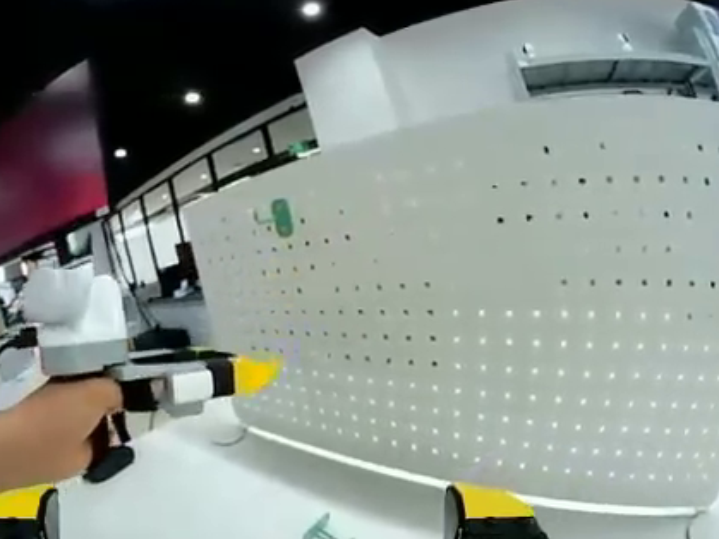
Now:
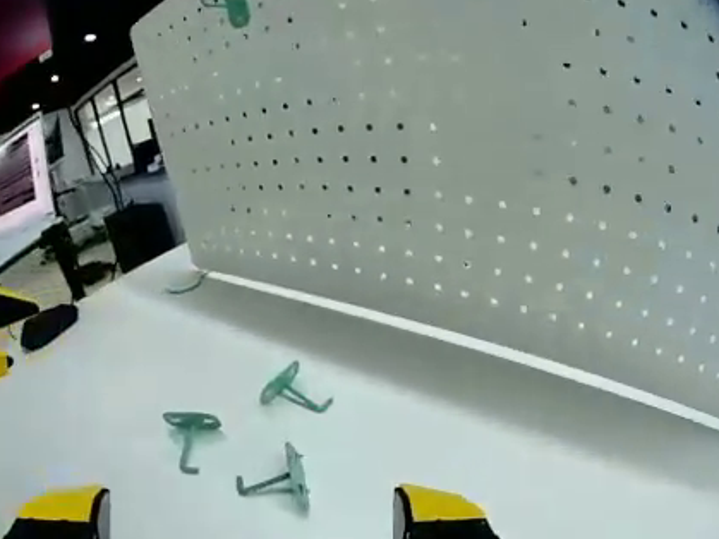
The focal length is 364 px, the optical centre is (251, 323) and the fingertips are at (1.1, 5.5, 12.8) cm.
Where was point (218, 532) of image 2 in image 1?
out of view
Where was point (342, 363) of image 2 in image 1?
[362, 511]
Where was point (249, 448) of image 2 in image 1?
out of view
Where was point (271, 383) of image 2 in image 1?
[310, 529]
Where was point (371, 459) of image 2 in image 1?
out of view
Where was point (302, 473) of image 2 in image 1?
out of view
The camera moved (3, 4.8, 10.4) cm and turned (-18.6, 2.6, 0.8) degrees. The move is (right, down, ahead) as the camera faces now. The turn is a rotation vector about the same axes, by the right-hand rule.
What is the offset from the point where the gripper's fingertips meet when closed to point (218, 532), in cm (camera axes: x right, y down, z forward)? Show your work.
In image 1: out of view, so can't triangulate
Depth ≈ 18.8 cm
Right of the camera ≈ -1.9 cm
Down from the camera ≈ 12.3 cm
From the fingertips = (right, down, depth) - fingertips = (-1.9, 12.3, 18.8) - (1.1, 5.5, 12.8) = (-3.0, 6.8, 6.0) cm
Would the fingertips close on that exact spot? no
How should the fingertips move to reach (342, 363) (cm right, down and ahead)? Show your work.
In image 1: (362, 511)
Lens distortion: too large to triangulate
Depth ≈ 29.4 cm
Right of the camera ≈ 7.5 cm
Down from the camera ≈ 3.3 cm
From the fingertips = (right, down, depth) - fingertips = (7.5, 3.3, 29.4) - (1.1, 5.5, 12.8) = (6.4, -2.2, 16.6) cm
Would the fingertips close on that exact spot? no
